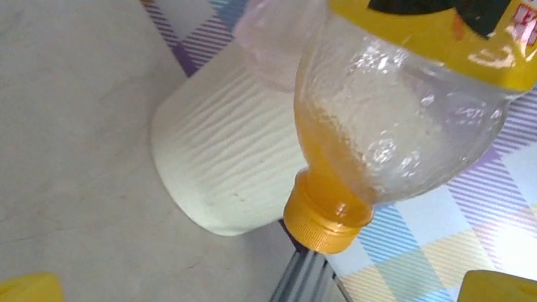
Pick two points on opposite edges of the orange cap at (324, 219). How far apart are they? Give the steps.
Real size ~ 2.8 cm
Edges: (288, 200), (355, 236)
Apparent size = sqrt((355 - 288)**2 + (236 - 200)**2) = 76 px
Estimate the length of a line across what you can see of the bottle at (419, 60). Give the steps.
Real size ~ 5.4 cm
Edges: (330, 12), (506, 107)
Apparent size = sqrt((506 - 330)**2 + (107 - 12)**2) = 200 px
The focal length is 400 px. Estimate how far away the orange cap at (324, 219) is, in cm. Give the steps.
Depth = focal length * real size / apparent size = 400 * 2.8 / 76 = 14.7 cm
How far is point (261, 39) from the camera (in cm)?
38.8
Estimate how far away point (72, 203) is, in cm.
37.0
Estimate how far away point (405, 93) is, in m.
0.108
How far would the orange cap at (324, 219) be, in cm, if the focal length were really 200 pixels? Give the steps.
Depth = focal length * real size / apparent size = 200 * 2.8 / 76 = 7.4 cm
